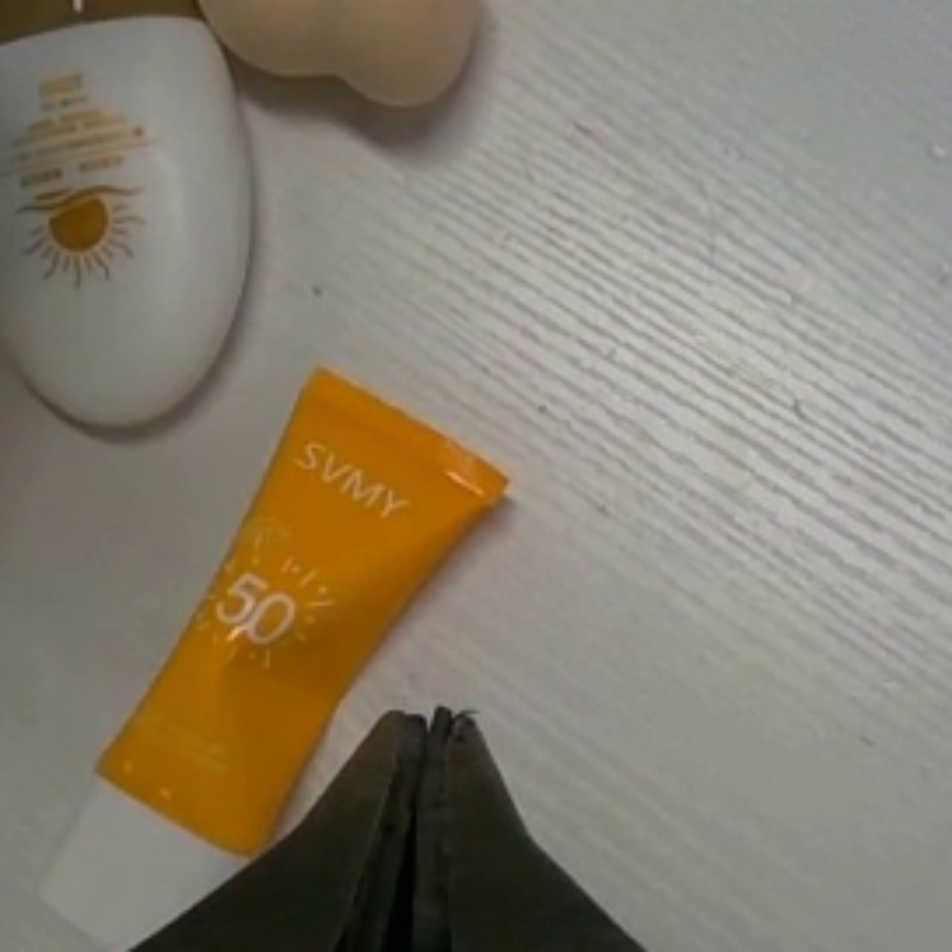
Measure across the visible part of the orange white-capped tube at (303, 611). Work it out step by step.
True size ≈ 11.3 cm
Endpoints: (108, 947), (415, 421)
Size in the image = sqrt((415 - 108)^2 + (947 - 421)^2) = 609 px
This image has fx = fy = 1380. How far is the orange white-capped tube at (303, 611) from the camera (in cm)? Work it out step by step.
Distance from the camera = focal length * true size / size in the image = 1380 * 11.3 / 609 = 25.6 cm
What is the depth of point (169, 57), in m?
0.27
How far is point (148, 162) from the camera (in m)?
0.26
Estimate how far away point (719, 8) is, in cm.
27.3
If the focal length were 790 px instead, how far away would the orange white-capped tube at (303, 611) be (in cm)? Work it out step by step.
Distance from the camera = focal length * true size / size in the image = 790 * 11.3 / 609 = 14.7 cm
